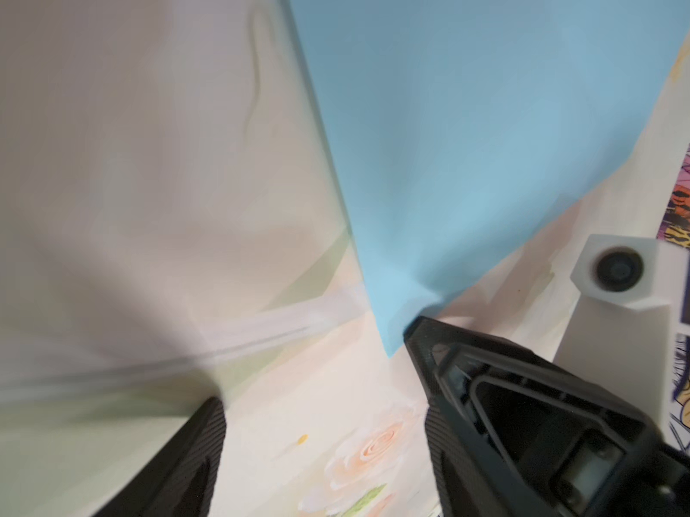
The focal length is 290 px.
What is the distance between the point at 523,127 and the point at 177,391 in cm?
14.1

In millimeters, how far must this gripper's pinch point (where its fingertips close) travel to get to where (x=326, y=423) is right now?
52

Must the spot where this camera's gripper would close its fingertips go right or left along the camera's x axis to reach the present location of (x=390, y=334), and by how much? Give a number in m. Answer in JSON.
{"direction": "right", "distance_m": 0.025}

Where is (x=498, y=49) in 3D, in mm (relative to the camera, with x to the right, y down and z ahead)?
(44, -57, 85)

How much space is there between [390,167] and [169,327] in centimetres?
7.0

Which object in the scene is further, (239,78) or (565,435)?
(565,435)

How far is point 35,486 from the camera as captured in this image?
0.071 meters

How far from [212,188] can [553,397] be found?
0.146m

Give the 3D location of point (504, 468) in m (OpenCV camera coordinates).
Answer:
(0.036, 0.045, 0.069)

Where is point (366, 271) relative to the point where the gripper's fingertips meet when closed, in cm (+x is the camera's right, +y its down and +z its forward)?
(1.2, -4.4, 0.4)

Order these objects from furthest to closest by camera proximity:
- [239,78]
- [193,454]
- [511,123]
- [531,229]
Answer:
[531,229], [511,123], [193,454], [239,78]

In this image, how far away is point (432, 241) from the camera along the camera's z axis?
11.3cm

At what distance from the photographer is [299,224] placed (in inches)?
2.93

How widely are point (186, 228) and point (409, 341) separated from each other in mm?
112

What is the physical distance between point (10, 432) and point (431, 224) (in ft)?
0.409

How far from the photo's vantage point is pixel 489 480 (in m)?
0.065

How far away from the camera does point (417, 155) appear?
8.7 cm

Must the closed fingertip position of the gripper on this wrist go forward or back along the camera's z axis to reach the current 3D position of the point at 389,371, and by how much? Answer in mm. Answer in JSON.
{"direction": "forward", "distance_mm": 54}

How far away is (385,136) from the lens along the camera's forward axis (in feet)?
0.255

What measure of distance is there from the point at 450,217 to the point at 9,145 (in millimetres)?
114

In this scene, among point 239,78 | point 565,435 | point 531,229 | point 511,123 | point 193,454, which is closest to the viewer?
point 239,78

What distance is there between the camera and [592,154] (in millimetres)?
153

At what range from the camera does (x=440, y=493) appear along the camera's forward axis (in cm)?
9.0

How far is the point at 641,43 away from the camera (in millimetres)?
127

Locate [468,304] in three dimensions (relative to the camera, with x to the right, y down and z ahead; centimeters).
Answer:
(6.7, 2.4, 16.4)

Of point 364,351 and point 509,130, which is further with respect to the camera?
point 364,351

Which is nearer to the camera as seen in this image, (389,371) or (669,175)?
(389,371)
